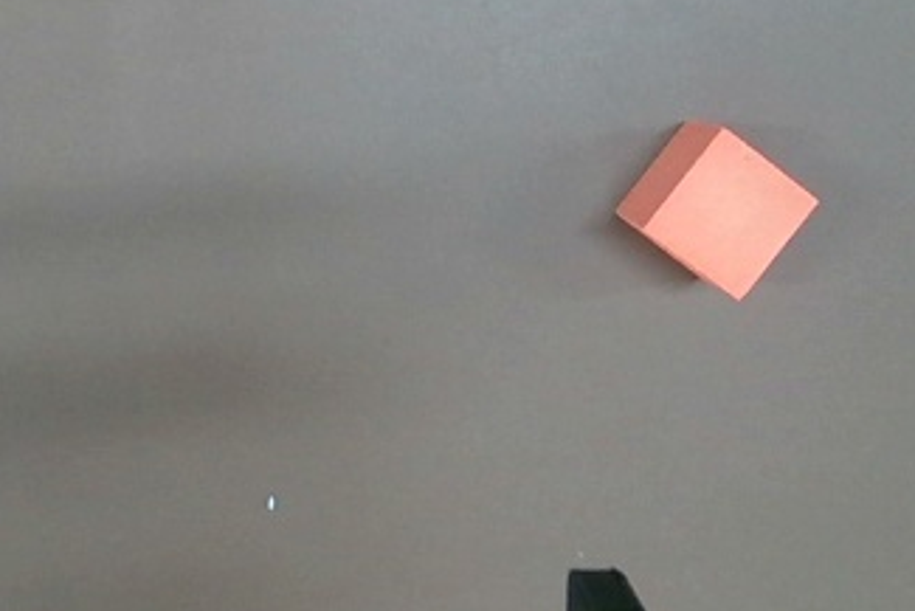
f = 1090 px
- I need the width of the orange cube at column 710, row 204. Report lengths in inches.
- about 2.9 inches
- From this vantage point, how far off is the orange cube at column 710, row 204? Report lengths in inches.
- about 20.5 inches
